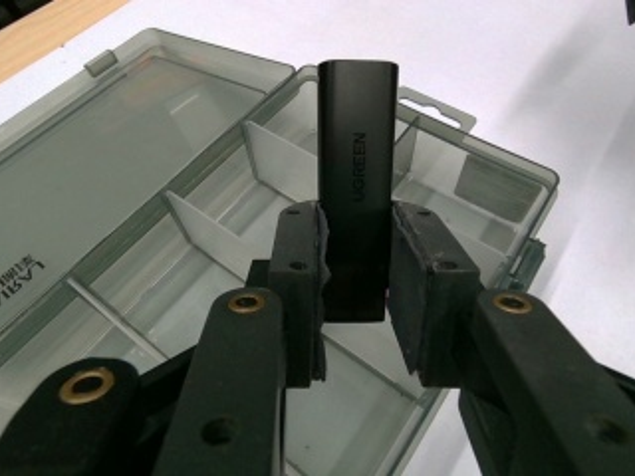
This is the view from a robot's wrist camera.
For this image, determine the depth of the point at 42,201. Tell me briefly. Estimated at 0.231 m.
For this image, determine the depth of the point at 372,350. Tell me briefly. Estimated at 0.163 m.
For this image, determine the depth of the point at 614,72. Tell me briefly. Estimated at 0.261 m.
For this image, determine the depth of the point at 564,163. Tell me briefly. Estimated at 0.226 m.
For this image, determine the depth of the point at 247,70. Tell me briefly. Estimated at 0.275 m.
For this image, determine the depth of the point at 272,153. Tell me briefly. Estimated at 0.199 m.
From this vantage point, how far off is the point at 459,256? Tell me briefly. That's 0.078 m.
